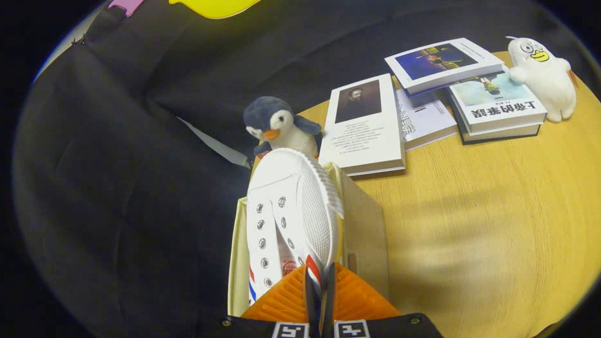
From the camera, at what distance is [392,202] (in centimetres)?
35.0

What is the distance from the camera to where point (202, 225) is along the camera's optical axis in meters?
0.822

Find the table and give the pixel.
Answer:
(501, 233)

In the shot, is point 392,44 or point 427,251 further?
point 392,44

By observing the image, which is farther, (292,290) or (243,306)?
(243,306)

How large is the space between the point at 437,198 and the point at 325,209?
0.267m

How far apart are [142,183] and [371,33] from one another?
1.011 meters

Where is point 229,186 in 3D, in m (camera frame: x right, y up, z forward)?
(-0.346, -0.094, 0.992)

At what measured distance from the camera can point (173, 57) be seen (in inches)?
23.78

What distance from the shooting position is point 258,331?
0.189 feet

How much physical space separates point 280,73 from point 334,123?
1.261 feet

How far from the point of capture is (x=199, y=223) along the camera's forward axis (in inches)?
32.13

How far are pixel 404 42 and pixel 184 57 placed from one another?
2.539ft

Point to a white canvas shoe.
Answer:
(288, 215)

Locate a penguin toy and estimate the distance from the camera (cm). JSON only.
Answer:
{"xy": [278, 127], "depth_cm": 42.0}

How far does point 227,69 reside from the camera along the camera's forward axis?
0.674m

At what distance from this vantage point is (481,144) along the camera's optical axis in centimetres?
28.0

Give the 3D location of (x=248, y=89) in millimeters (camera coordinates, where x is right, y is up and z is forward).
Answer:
(-207, 354, 758)

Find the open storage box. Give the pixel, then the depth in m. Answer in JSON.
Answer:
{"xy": [362, 227], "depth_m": 0.238}

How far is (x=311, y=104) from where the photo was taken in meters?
0.794

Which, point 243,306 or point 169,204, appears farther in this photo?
point 169,204
